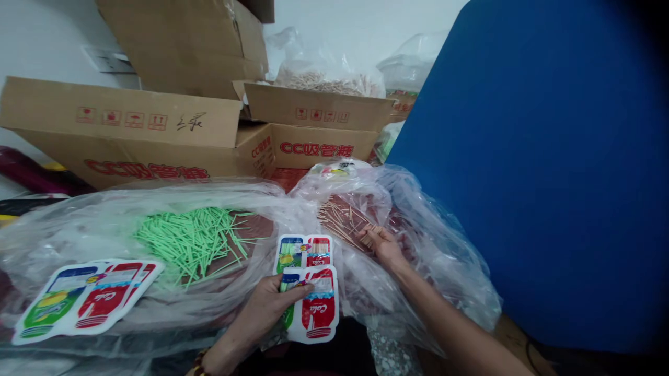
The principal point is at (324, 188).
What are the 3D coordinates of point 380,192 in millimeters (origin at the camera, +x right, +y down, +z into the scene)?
(164, 14, 478)

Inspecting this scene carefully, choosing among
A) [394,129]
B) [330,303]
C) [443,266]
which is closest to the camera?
[330,303]

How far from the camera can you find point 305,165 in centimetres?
77.8

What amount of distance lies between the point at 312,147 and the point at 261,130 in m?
0.22

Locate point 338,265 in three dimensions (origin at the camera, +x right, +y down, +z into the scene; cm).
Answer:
(3.4, 22.8, 37.0)

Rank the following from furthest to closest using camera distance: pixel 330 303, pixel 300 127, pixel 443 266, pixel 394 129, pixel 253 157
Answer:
pixel 394 129, pixel 300 127, pixel 253 157, pixel 443 266, pixel 330 303

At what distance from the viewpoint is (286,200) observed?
423mm

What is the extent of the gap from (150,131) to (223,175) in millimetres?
179

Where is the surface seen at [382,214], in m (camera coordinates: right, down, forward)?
(0.175, 0.102, 0.491)

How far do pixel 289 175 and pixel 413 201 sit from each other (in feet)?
1.64

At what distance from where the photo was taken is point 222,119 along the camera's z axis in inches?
14.22

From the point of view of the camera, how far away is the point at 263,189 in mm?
440

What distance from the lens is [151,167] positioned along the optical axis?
0.42 meters

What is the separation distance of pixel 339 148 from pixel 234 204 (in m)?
0.49

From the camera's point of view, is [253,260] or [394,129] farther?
[394,129]

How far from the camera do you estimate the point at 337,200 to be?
604 millimetres

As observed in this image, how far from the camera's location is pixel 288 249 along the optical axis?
1.230 feet

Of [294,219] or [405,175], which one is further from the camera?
[405,175]

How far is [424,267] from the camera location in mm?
387

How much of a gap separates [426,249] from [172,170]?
691 millimetres

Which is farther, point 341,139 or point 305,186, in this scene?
point 341,139

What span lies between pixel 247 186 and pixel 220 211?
146 mm

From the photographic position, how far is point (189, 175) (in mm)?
438
